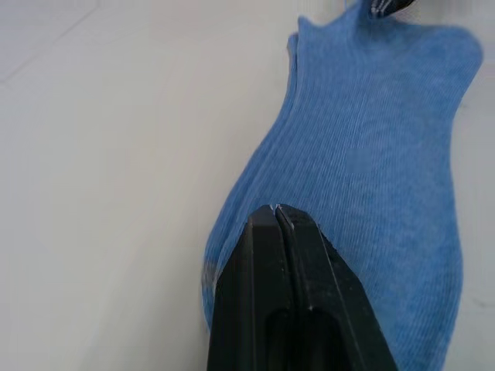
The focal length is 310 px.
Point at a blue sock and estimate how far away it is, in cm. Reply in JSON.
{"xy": [354, 151], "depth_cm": 13.1}
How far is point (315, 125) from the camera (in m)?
0.14
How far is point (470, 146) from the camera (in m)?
0.14
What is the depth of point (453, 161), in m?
0.13
